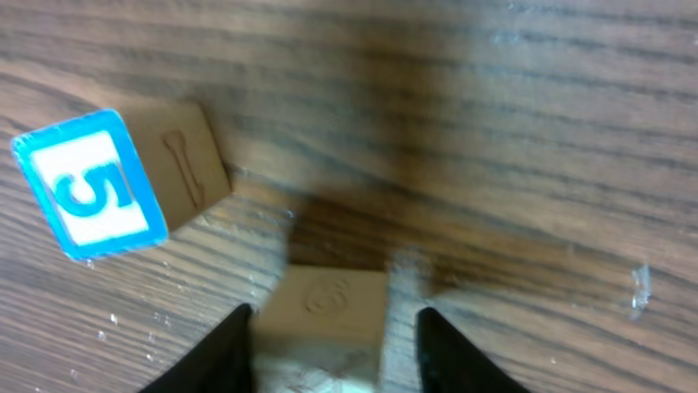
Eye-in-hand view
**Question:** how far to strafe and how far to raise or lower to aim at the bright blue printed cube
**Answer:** 5.8 centimetres to the left and 4.6 centimetres up, roughly.

